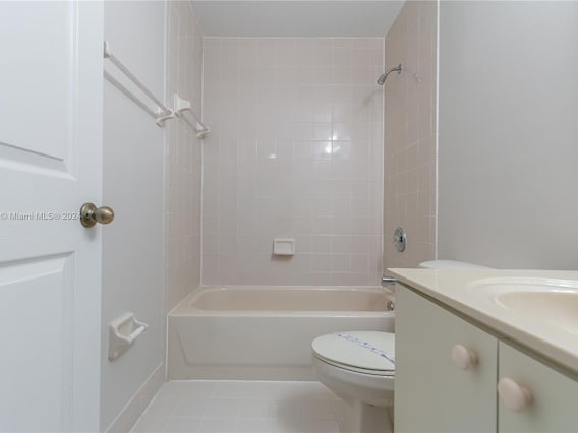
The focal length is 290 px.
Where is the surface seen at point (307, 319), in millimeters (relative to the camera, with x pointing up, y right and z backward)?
(-568, 100, -1597)

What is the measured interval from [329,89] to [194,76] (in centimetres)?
102

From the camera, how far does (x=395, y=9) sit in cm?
199

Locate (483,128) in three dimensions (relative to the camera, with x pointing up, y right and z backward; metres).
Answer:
(0.36, 0.78, -1.21)

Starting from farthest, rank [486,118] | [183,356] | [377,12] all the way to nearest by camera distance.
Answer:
[377,12], [183,356], [486,118]

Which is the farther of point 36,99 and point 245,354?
point 245,354

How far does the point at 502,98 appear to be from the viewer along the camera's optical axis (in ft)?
3.63

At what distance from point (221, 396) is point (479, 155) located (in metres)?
1.65

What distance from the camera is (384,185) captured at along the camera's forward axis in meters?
2.28

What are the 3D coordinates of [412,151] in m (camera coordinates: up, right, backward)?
(0.40, 0.76, -1.82)

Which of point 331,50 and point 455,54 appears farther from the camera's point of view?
point 331,50

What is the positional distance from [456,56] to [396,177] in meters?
0.82

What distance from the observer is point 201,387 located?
1531mm

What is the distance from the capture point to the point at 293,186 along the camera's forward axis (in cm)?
228

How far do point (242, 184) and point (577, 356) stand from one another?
213cm

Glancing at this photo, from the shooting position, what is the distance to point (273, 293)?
222cm

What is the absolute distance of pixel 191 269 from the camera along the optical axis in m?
2.01

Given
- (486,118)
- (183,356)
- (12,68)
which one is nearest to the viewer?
(12,68)

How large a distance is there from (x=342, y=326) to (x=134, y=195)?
49.2 inches

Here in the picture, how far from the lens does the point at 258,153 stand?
2.27 metres

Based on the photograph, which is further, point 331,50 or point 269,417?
point 331,50

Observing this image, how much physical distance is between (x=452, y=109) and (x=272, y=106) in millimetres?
1303

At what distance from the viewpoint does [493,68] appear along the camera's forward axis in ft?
3.78
